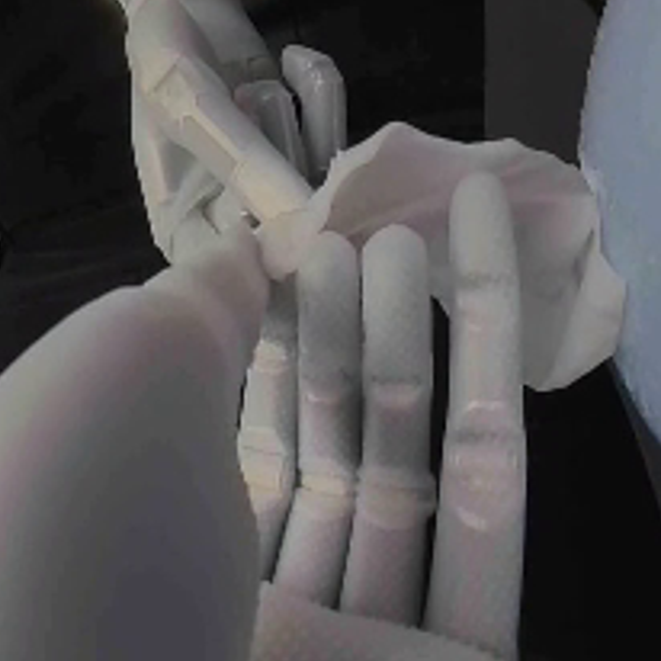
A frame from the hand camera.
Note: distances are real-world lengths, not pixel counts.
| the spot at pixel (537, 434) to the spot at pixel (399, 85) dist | 78.8 centimetres |
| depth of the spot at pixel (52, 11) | 91.8 centimetres |
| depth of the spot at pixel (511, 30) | 49.6 centimetres |
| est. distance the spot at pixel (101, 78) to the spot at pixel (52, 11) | 21.3 centimetres |
